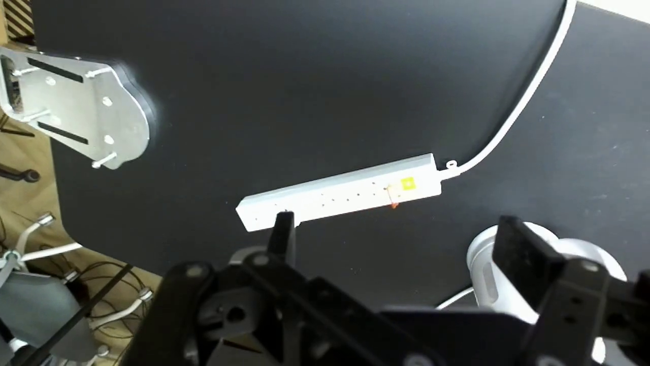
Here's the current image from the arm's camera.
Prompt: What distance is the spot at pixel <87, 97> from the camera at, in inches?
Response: 24.1 in.

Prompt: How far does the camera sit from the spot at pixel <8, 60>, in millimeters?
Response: 616 mm.

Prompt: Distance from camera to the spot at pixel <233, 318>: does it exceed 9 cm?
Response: Yes.

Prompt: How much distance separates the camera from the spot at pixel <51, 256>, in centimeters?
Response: 217.4 cm.

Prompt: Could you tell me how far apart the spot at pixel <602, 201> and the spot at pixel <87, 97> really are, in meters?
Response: 0.793 m.

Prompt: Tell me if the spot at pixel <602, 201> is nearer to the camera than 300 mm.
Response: No.

